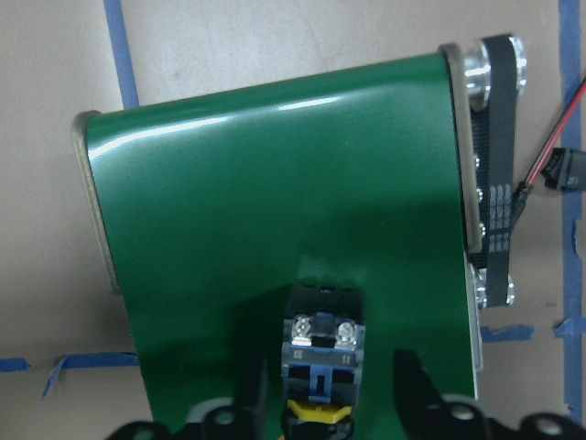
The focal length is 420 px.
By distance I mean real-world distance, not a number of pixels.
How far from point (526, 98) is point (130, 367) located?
0.288m

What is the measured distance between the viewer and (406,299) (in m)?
0.178

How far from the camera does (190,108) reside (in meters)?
0.175

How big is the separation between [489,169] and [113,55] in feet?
0.687

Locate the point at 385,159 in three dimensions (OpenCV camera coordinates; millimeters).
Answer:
(36, -24, 168)

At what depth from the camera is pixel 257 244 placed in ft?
0.592

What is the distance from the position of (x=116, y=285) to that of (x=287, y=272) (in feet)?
0.254

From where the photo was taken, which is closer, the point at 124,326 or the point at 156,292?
the point at 156,292

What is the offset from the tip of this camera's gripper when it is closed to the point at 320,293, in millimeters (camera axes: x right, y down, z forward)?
(-2, -28, 14)

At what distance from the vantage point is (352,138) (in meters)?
0.168

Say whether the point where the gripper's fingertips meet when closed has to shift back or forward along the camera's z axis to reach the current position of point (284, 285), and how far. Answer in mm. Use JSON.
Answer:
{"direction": "forward", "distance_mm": 23}

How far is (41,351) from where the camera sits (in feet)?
0.946

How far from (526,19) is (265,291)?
0.621 ft

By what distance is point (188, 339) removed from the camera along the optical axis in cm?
19.2

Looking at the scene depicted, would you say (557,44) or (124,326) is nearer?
(557,44)

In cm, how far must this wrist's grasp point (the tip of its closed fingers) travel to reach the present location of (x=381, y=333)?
3.4

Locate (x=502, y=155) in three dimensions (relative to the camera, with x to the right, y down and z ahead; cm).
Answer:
(8.3, -2.7, 17.1)

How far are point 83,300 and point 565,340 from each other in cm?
29.7

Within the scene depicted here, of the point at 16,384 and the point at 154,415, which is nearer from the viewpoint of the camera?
the point at 154,415

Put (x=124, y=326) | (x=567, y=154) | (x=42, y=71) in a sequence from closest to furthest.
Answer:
(x=567, y=154)
(x=42, y=71)
(x=124, y=326)

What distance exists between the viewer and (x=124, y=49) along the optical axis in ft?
0.792

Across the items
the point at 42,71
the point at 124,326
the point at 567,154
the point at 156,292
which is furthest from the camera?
the point at 124,326

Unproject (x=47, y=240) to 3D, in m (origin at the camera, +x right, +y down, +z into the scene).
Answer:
(-0.159, 0.012, 0.271)

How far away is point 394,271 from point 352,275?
0.017 metres

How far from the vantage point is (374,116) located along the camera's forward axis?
16.5 cm

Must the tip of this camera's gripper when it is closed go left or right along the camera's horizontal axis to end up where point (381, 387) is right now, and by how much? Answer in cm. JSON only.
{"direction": "right", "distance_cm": 2.5}

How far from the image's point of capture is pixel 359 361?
151 mm
